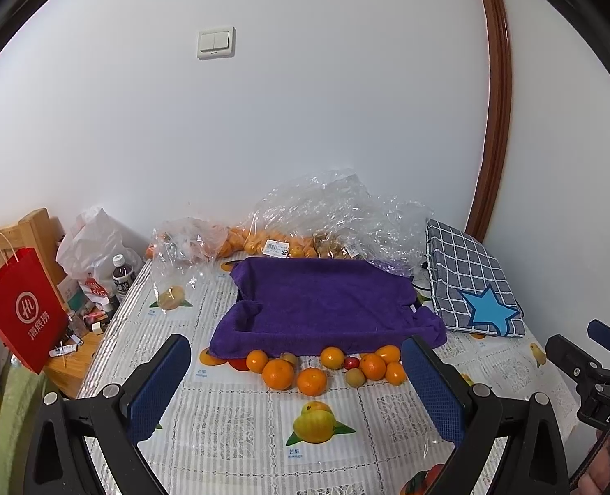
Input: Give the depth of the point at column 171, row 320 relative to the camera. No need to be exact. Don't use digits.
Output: Thirty-nine centimetres
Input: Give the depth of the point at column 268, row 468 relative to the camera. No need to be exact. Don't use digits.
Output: Twenty centimetres
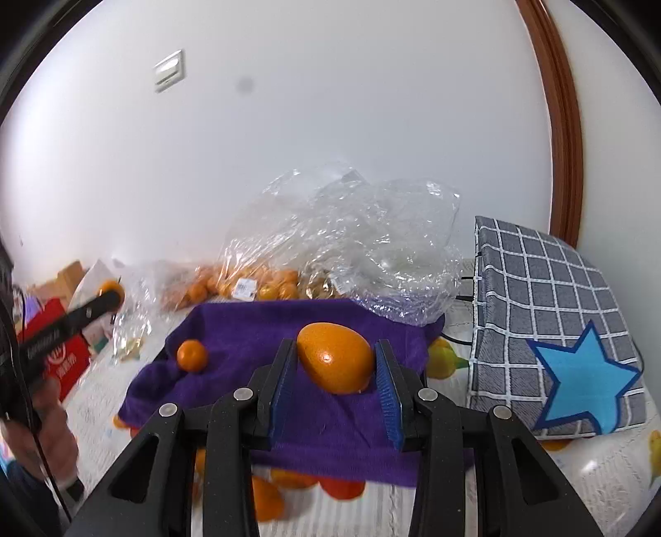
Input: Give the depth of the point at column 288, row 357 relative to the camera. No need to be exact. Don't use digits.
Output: Ten centimetres
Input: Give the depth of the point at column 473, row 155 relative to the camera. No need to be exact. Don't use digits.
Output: Thirty-eight centimetres
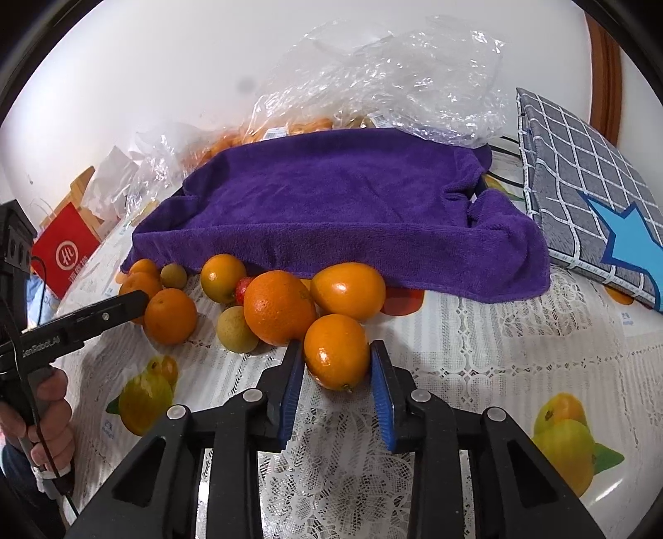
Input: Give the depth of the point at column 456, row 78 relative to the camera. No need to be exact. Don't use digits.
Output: Twenty-one centimetres
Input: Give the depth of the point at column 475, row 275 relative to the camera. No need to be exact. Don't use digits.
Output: Thirteen centimetres
